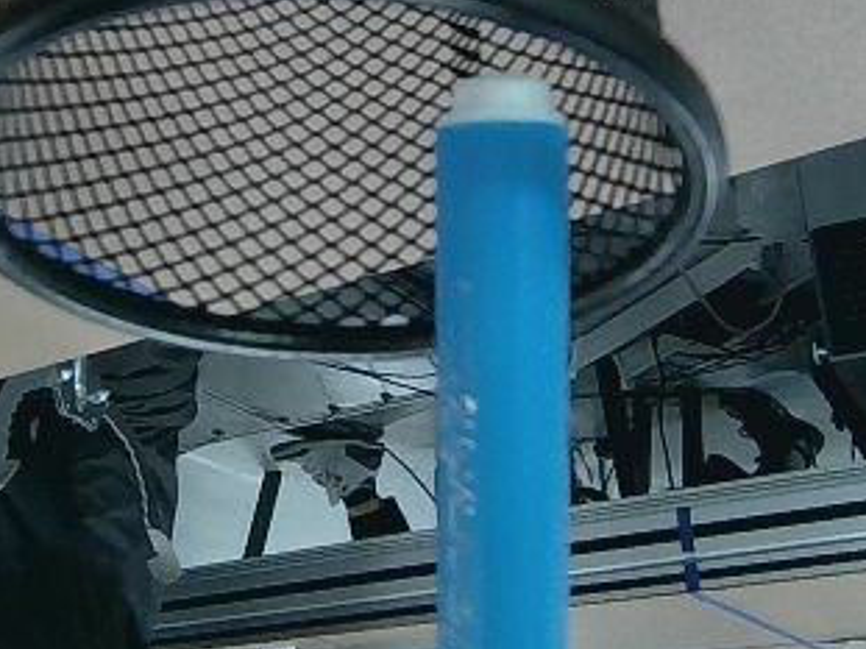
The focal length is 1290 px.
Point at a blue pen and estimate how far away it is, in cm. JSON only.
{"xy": [499, 516], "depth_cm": 12.9}
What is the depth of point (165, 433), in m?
1.066
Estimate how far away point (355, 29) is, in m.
0.191
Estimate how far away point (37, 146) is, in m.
0.161
